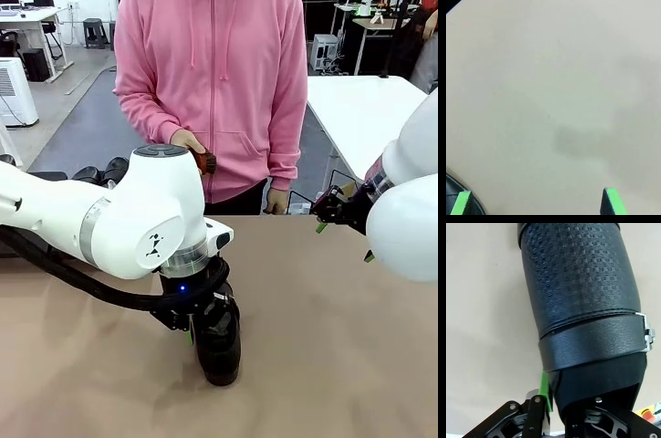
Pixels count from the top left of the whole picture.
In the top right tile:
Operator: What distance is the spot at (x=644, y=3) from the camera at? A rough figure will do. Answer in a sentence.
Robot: Seen from the camera, the spot at (x=644, y=3) lies at a depth of 30cm.
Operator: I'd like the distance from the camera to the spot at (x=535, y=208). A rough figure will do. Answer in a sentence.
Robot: From the viewpoint of this photo, the spot at (x=535, y=208) is 33cm away.
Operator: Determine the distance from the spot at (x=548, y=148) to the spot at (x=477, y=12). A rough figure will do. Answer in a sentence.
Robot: A straight line from the spot at (x=548, y=148) to the spot at (x=477, y=12) would be 25cm long.
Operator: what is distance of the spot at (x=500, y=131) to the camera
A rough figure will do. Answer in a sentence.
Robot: The z-distance from the camera to the spot at (x=500, y=131) is 35cm.
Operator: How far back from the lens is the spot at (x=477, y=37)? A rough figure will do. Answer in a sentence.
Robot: The camera's distance to the spot at (x=477, y=37) comes out to 36cm.
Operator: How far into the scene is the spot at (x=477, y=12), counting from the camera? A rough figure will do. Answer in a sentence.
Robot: Relative to the camera, the spot at (x=477, y=12) sits at a depth of 36cm.
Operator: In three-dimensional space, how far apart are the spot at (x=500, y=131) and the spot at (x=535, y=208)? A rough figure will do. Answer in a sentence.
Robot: The spot at (x=535, y=208) lies at a distance from the spot at (x=500, y=131) of about 13cm.
